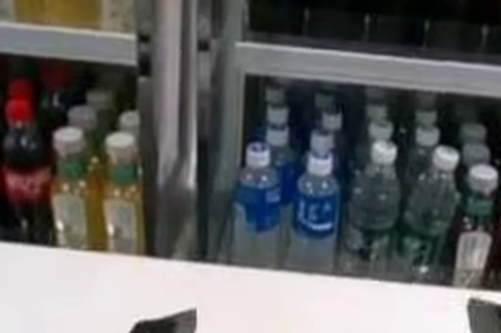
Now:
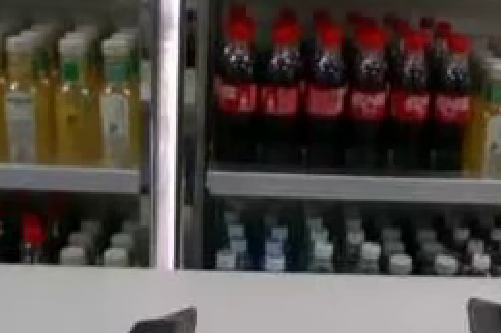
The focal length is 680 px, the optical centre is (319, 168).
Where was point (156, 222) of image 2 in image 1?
[159, 111]
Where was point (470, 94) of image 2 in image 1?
out of view
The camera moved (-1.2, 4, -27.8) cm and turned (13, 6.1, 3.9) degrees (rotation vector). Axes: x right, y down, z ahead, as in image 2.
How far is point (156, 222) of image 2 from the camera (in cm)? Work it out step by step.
In image 1: (159, 111)
Lens distortion: small
Without the rotation = (159, 111) rotated by (-13, -6.1, -3.9) degrees = (80, 281)
Disparity in x = 80 − 156 = -76 px
Pixels from centre = 80 − 319 = -239 px
Depth = (focal length × move right − pixels from centre × move ahead) / disparity = (680 × (-1.2) − (-239) × (-27.8)) / (-76) = (-816 − 6644.2) / (-76) = -7460.2 / (-76) = 98.2 cm
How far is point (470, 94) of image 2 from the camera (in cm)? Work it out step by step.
In image 1: out of view, so can't triangulate
Depth by eye ≈ 114.0 cm
